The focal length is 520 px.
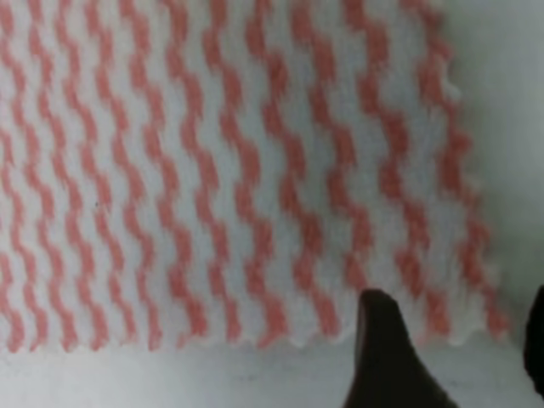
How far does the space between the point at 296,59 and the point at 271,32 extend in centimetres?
1.0

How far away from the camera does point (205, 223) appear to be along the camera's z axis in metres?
0.16

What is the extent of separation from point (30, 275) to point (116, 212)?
0.05m

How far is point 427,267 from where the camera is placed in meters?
0.14

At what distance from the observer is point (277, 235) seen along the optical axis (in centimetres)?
15.2

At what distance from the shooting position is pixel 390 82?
13.1 cm

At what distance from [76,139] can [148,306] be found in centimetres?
6.2

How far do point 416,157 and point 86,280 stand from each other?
12.1cm

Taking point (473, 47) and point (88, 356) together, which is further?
point (88, 356)

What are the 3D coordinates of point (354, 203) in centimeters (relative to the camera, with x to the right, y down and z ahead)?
(2.6, -0.4, 14.2)

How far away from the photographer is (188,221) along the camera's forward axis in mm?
164

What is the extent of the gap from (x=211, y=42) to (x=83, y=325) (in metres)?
0.11

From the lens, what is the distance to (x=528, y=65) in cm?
11.9

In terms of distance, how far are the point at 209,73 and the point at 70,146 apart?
0.06 meters

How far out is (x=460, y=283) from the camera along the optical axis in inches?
5.29

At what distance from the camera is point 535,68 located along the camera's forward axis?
0.12m

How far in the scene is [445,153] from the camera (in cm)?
12.9

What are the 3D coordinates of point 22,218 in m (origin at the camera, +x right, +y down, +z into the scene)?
(-0.090, 0.000, 0.196)

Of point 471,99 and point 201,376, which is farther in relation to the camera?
point 201,376

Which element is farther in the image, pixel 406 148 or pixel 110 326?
pixel 110 326

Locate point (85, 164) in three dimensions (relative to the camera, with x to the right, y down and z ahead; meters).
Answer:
(-0.060, -0.019, 0.178)
